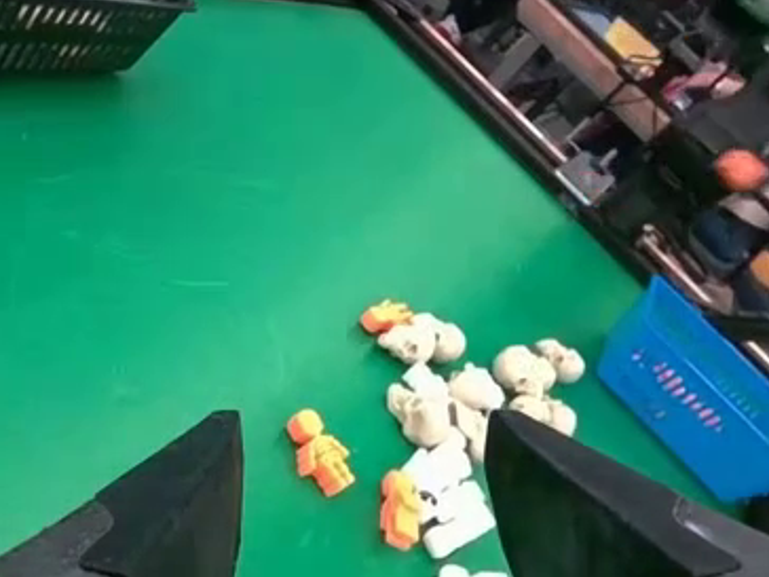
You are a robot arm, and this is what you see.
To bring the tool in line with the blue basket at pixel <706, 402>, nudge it right.
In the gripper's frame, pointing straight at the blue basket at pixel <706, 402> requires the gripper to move down.
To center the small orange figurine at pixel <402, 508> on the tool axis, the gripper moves 2.9 cm right and 10.6 cm down.
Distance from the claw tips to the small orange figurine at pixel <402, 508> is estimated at 17.0 cm.
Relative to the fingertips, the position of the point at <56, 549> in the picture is lower.
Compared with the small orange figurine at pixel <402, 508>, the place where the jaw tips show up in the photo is higher.
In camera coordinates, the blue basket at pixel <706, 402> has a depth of 44.6 cm.
